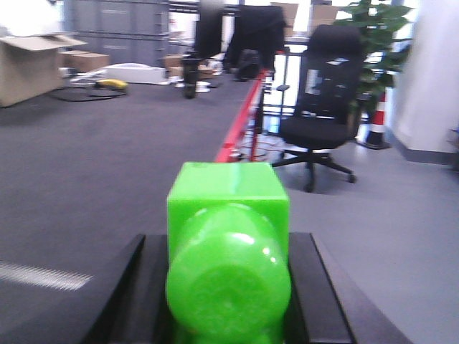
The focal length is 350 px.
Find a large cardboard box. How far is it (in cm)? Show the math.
Position in the image: (29, 69)
Endpoints: (40, 36), (43, 92)
Apparent size = sqrt((43 - 40)^2 + (92 - 36)^2) = 56 px
Actual size ≈ 24.0 cm
Distance from the camera = focal length * actual size / apparent size = 350 * 24.0 / 56 = 150.0 cm
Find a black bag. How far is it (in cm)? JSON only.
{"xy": [247, 62], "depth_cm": 209.2}
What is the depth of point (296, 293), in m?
0.085
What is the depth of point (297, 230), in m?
2.007
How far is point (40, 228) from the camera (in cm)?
63.8
